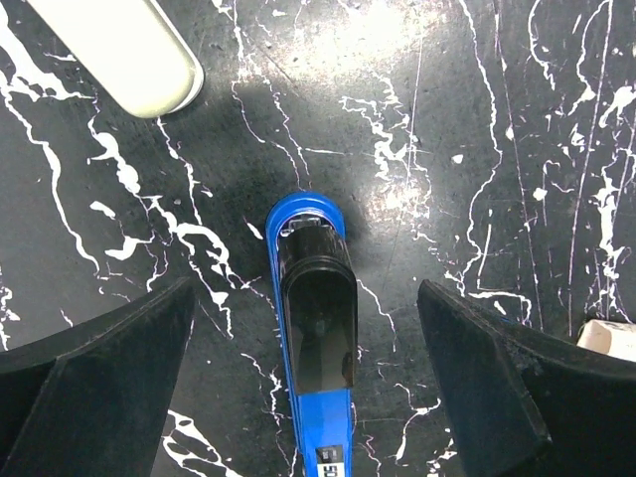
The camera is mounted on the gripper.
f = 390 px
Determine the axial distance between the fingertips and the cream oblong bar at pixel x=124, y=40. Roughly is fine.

4 centimetres

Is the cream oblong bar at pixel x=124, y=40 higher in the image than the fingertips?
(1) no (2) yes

2

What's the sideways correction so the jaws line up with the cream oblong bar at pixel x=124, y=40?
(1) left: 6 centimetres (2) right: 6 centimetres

1

